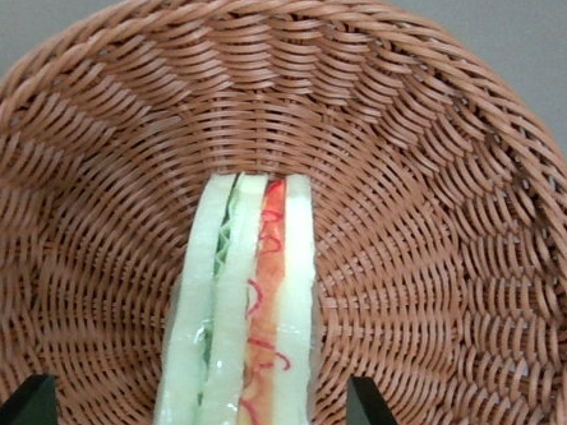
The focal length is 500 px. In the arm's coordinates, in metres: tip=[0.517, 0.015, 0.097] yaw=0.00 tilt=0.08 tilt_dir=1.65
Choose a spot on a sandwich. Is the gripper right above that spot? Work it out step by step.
Sandwich: at (239, 357)
Spot straight below the gripper: (205, 383)
Error right in the picture ≈ 0.011 m
Error up in the picture ≈ 0.007 m
Picture right, in the arm's axes = (cos(yaw), sin(yaw)) = (cos(0.00), sin(0.00)) = (1.000, 0.000)
Picture up, in the arm's axes = (-sin(yaw), cos(yaw)) = (0.000, 1.000)
Move = error right * picture right + error up * picture up = 0.011 * (1.000, 0.000) + 0.007 * (0.000, 1.000) = (0.011, 0.007) m
Target = tip + move = (0.517, 0.015) + (0.011, 0.007) = (0.528, 0.022) m
Distance to move = sqrt(0.011^2 + 0.007^2) = 0.013 m
Lined up (within 0.02 m)? 0.013 < 0.02, so yes
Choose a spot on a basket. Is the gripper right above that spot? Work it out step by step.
Basket: at (46, 167)
Spot straight below the gripper: (205, 383)
Error right in the picture ≈ -0.078 m
Error up in the picture ≈ 0.074 m
Picture right, in the arm's axes = (cos(yaw), sin(yaw)) = (cos(0.00), sin(0.00)) = (1.000, 0.000)
Picture up, in the arm's axes = (-sin(yaw), cos(yaw)) = (0.000, 1.000)
Move = error right * picture right + error up * picture up = -0.078 * (1.000, 0.000) + 0.074 * (0.000, 1.000) = (-0.078, 0.074) m
Target = tip + move = (0.517, 0.015) + (-0.078, 0.074) = (0.439, 0.089) m
Distance to move = sqrt((-0.078)^2 + 0.074^2) = 0.108 m
Lined up (within 0.02 m)? 0.108 >= 0.02, so no
